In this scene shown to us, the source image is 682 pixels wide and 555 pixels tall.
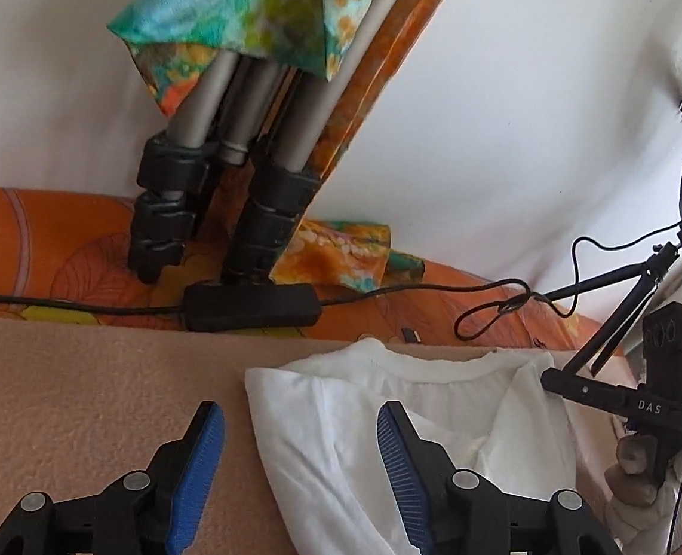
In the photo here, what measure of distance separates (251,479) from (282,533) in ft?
0.084

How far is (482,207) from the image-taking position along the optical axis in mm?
299

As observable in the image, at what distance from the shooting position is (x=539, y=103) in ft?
0.732

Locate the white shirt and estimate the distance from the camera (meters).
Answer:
[350,476], 0.135 meters

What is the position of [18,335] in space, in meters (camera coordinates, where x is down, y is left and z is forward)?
(0.021, 0.137, 0.111)

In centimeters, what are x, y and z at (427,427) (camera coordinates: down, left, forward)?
(7.9, -4.8, 18.3)

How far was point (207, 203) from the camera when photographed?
0.612 feet

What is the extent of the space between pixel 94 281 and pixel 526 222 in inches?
14.00

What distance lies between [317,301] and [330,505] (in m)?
0.105

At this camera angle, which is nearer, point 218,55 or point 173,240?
point 218,55

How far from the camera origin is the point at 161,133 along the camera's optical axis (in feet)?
0.400

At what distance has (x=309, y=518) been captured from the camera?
11.6 cm

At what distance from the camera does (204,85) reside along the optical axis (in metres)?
0.110

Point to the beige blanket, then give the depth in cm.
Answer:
(10, 426), 8.7 cm

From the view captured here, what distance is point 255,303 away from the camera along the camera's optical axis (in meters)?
0.180

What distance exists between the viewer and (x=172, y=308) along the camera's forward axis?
16.0 centimetres

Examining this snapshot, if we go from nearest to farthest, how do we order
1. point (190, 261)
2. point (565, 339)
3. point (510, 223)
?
point (190, 261) → point (510, 223) → point (565, 339)

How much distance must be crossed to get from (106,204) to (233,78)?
12.3 cm

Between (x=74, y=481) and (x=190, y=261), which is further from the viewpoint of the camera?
(x=190, y=261)
